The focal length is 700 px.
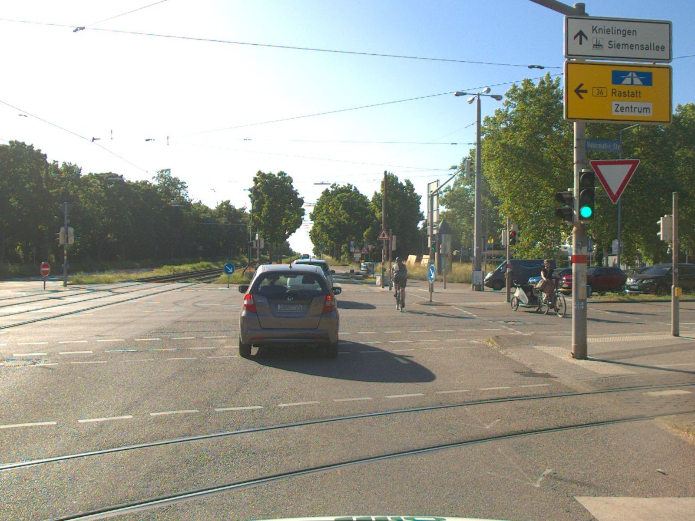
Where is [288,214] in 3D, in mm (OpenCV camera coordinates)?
(-5557, -4143, 66168)

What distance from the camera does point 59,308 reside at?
23.8 m

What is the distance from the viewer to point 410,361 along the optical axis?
39.0 feet

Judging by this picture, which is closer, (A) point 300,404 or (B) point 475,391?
(A) point 300,404

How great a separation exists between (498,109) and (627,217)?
1432cm

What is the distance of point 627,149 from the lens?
57.5 m

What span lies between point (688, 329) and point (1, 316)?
19.2 meters

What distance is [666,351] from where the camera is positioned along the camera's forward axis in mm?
13650

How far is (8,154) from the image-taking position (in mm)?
66901

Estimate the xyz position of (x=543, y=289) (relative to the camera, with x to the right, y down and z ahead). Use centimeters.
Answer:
(640, 90, 2289)

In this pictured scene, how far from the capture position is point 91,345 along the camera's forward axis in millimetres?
13478

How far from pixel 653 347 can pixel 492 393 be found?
6.80 meters

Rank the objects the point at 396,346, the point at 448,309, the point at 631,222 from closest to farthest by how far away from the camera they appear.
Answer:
the point at 396,346 → the point at 448,309 → the point at 631,222

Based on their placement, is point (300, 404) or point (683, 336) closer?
point (300, 404)

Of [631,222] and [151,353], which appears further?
[631,222]

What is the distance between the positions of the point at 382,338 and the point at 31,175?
62.9m

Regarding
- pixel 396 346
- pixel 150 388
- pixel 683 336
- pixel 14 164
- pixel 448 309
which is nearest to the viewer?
pixel 150 388

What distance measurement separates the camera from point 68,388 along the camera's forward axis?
29.5 ft

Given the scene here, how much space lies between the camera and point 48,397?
8.35 meters

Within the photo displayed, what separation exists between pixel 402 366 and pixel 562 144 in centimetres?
5307

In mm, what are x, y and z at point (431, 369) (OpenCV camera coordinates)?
(1324, 1638, 11077)

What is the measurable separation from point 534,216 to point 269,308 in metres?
53.2

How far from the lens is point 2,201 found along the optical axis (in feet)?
218
